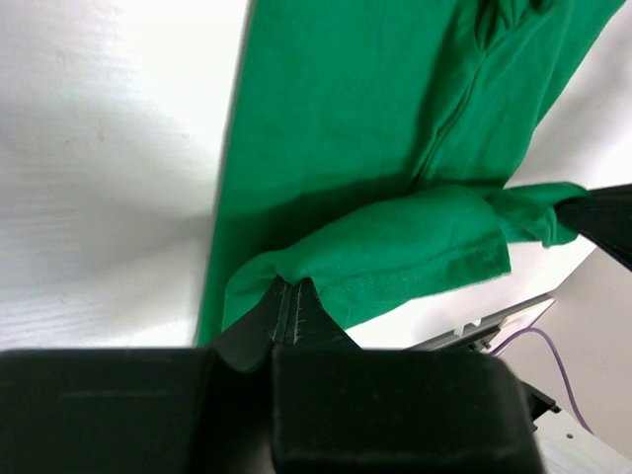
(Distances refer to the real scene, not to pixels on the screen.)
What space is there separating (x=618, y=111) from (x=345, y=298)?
10.98 inches

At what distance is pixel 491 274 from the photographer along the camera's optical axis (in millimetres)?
239

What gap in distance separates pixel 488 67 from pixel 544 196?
0.102 m

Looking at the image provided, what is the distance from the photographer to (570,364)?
709 mm

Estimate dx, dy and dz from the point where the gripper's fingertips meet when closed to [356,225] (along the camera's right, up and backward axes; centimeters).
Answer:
(2.8, 2.4, -3.3)

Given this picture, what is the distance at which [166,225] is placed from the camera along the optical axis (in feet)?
0.505

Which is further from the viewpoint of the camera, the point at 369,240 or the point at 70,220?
the point at 369,240

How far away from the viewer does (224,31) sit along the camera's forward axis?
115 millimetres

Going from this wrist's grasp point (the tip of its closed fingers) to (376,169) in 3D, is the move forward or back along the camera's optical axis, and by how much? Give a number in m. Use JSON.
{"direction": "forward", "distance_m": 0.048}

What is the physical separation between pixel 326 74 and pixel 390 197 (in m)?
0.094

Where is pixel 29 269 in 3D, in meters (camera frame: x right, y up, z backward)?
(-0.099, -0.010, -0.136)

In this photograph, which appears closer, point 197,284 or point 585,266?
point 197,284

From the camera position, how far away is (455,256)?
22.9 cm

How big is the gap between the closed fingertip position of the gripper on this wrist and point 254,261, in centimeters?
2.4

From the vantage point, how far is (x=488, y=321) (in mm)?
581

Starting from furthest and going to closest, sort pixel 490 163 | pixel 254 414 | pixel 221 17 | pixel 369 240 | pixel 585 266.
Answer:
pixel 585 266, pixel 490 163, pixel 369 240, pixel 221 17, pixel 254 414

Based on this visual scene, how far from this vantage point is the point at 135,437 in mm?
30

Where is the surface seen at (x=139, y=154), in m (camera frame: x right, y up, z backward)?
(-0.056, 0.029, -0.128)

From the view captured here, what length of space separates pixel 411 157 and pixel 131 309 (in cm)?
15.7

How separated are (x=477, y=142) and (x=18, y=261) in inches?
9.02

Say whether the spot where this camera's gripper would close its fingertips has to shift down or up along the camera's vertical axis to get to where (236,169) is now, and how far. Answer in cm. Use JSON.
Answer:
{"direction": "up", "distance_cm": 4.5}

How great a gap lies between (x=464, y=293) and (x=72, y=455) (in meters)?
0.440

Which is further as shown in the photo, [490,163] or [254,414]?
[490,163]

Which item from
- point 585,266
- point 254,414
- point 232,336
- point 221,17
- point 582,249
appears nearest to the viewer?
point 254,414

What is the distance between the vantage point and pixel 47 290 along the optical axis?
0.479ft

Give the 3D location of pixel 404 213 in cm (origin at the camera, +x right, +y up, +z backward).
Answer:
(4.9, 1.4, -19.7)

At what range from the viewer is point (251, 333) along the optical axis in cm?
8.8
